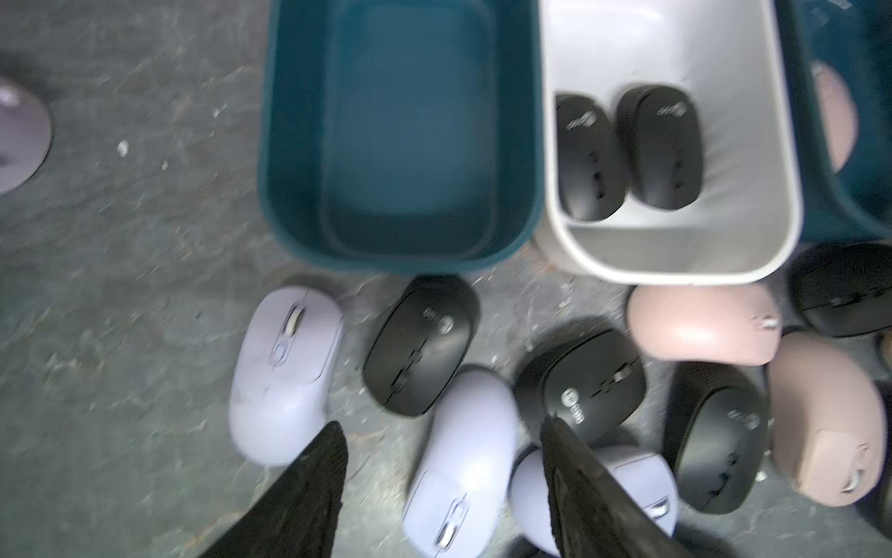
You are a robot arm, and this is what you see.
Q: Give me the side offset to the black mouse near (419,346), measured from the fingertips.
A: Left 0.017m
Q: Shift the hand to face the purple mouse near (459,483): how much over and up or down?
A: Right 0.008m and down 0.110m
Q: Along the direction of approach, how far does the purple mouse near (459,483) lie ahead of the tips?
A: About 0.053m
Q: How far does the hand need to go straight ahead to be even with the black mouse near (419,346)?
A: About 0.098m
